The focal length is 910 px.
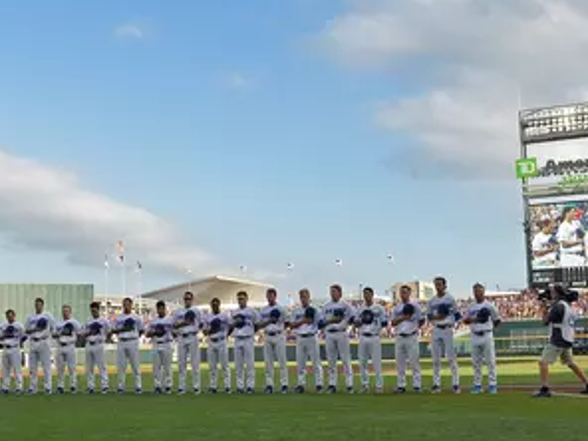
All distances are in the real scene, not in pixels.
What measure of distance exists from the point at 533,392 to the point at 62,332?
39.2ft

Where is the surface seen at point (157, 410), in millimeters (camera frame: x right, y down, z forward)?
(-2171, 3032, 14522)

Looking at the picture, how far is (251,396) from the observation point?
18372 millimetres

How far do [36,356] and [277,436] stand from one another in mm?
14616

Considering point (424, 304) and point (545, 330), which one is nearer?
point (424, 304)

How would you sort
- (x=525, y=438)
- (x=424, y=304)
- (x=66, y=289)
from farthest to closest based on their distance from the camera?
(x=66, y=289)
(x=424, y=304)
(x=525, y=438)

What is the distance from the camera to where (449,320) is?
1795cm

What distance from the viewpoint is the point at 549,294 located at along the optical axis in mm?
16277

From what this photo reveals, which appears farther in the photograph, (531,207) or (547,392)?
(531,207)

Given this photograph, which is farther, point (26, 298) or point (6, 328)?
point (26, 298)

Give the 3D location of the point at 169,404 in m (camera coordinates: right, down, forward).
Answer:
(-2.19, 3.25, 16.07)

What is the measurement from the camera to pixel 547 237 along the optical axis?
190 feet

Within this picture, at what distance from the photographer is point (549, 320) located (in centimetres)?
1572

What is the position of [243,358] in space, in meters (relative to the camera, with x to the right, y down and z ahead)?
(-1.14, 3.11, 20.44)

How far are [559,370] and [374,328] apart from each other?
36.5 feet

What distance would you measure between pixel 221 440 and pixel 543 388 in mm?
7679

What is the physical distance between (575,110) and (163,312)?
4874 cm

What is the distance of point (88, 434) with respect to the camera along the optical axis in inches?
422

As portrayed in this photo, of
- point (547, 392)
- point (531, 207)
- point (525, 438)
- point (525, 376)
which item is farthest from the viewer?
point (531, 207)

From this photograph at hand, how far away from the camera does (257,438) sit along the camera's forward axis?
9.74m

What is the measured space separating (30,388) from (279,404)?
1024 cm

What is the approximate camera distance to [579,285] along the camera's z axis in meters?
56.8

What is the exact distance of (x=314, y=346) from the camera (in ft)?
66.1
